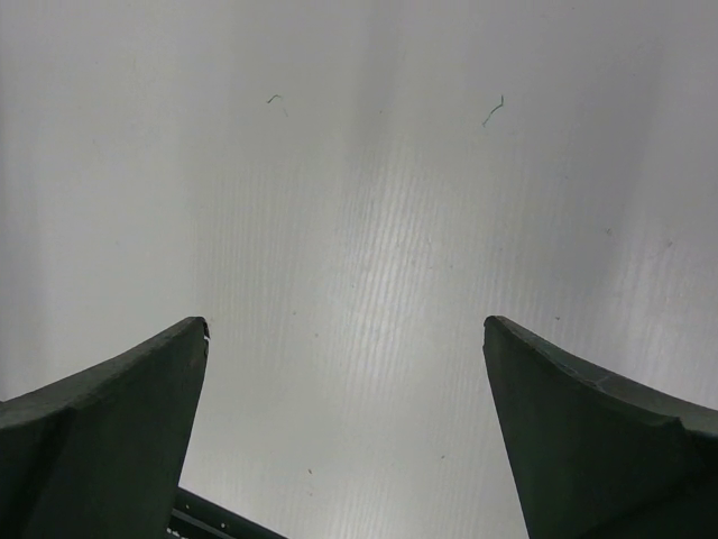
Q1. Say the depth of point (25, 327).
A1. 0.442 meters.

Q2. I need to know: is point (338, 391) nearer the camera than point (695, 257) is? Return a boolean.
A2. False

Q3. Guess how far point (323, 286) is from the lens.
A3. 0.307 meters.

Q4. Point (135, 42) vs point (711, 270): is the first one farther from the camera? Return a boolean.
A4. True

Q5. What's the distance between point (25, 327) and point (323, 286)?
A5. 0.322 meters.

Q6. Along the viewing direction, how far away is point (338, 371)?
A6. 0.311 meters.

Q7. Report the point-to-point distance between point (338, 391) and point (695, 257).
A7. 0.208 meters.

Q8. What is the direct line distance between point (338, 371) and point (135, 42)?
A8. 0.272 meters.

